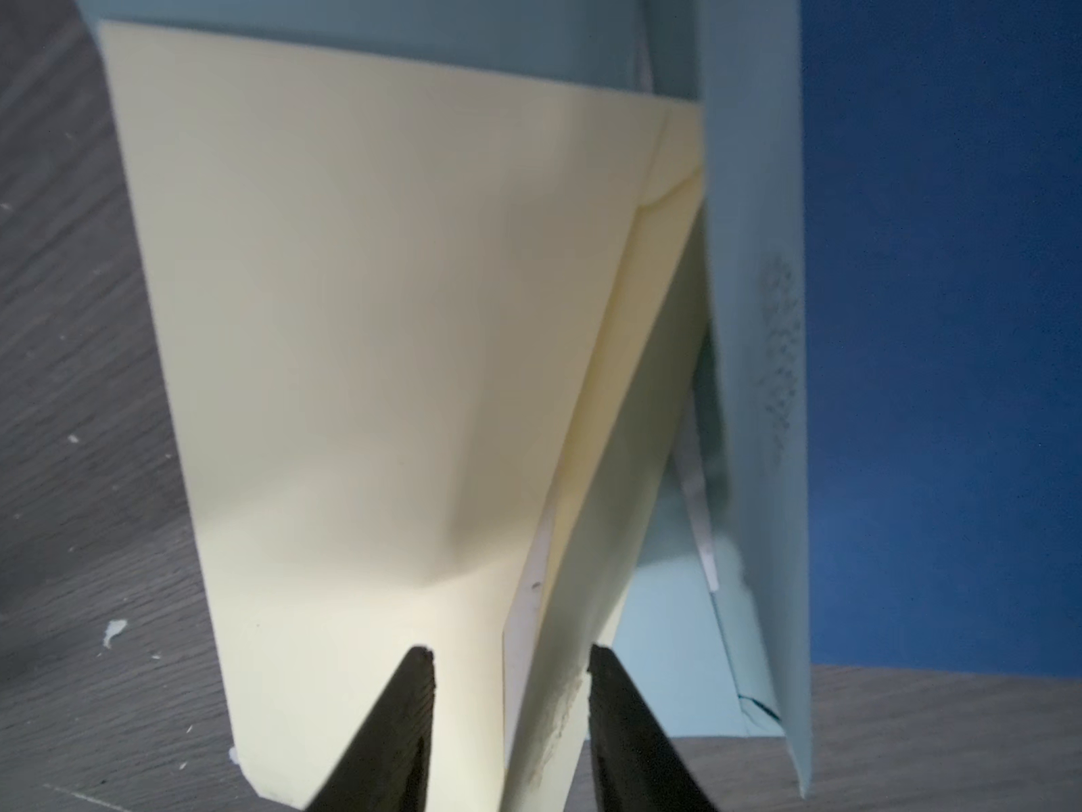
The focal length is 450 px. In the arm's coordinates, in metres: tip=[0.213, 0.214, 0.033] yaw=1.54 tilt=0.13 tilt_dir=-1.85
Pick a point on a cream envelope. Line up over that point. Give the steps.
Cream envelope: at (387, 218)
Where the gripper would land: (521, 669)
Gap right in the image ≈ -0.027 m
Gap up in the image ≈ 0.081 m
Image right, in the arm's axes = (cos(yaw), sin(yaw)) = (cos(1.54), sin(1.54)) = (0.031, 1.000)
Image up, in the arm's axes = (-sin(yaw), cos(yaw)) = (-1.000, 0.031)
Move = gap right × image right + gap up × image up = -0.027 × (0.031, 1.000) + 0.081 × (-1.000, 0.031) = (-0.082, -0.024) m
Target = tip + move = (0.213, 0.214) + (-0.082, -0.024) = (0.131, 0.190) m
Distance to move = √((-0.082)² + (-0.024)²) = 0.085 m
Already lined up (within 0.02 m)? 0.085 ≥ 0.02, so no
